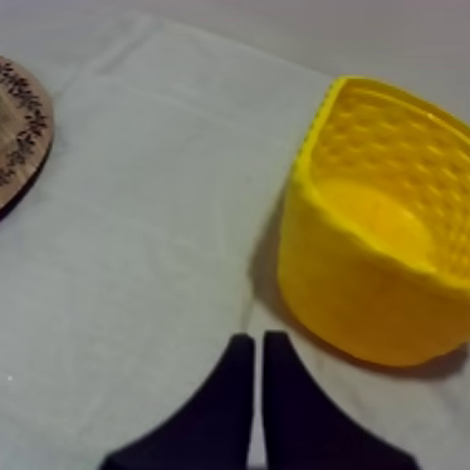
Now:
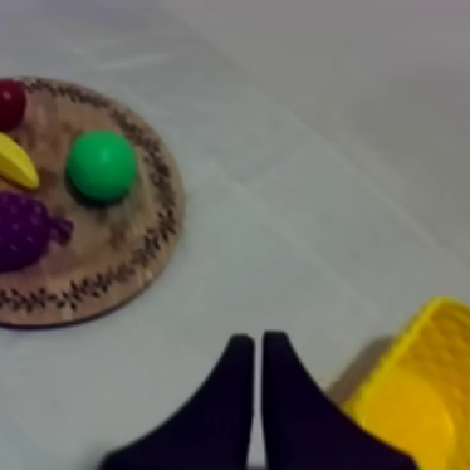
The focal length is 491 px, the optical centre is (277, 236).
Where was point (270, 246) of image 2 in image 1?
[152, 114]
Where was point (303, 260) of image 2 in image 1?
[191, 116]
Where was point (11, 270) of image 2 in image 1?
out of view
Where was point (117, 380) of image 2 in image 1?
[26, 282]
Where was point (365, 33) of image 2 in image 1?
out of view
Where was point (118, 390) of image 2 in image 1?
[30, 291]
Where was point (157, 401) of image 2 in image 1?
[77, 288]
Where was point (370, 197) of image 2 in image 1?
[241, 51]
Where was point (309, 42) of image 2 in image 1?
out of view
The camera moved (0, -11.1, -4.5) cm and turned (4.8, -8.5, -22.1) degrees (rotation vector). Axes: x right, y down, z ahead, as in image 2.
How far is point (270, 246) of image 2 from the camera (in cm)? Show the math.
Match in image 1: (152, 114)
Lens distortion: too large to triangulate
Depth: about 49.7 cm
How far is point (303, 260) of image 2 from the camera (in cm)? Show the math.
Match in image 1: (191, 116)
Lens distortion: too large to triangulate
Depth: about 50.4 cm
